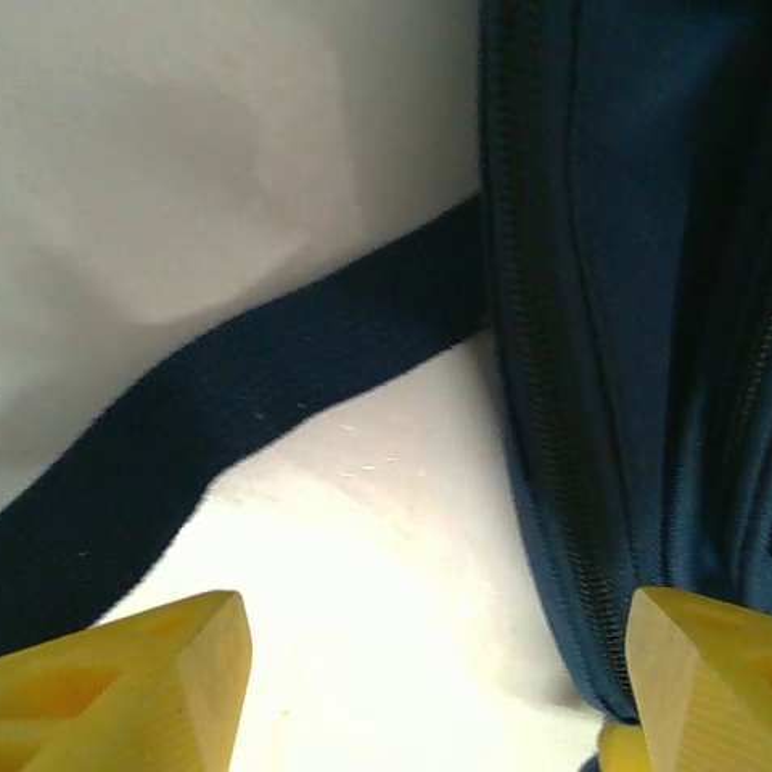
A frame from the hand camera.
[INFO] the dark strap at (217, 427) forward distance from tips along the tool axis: 2.7 centimeters
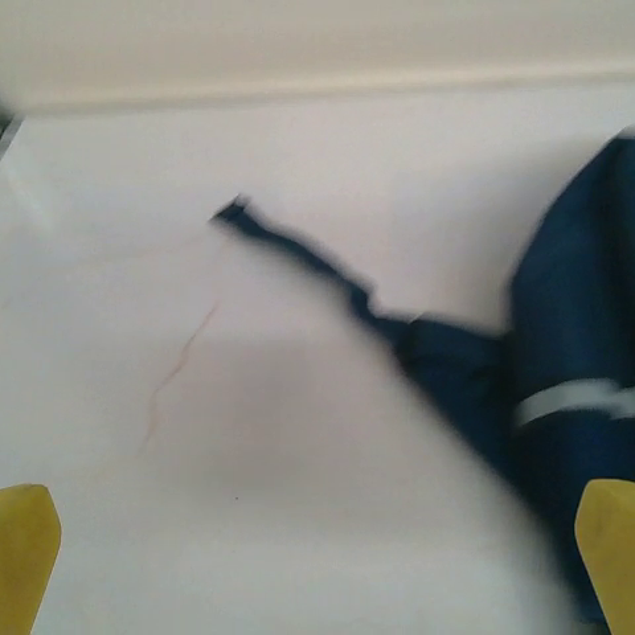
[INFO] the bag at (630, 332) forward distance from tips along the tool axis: 11.6 centimeters
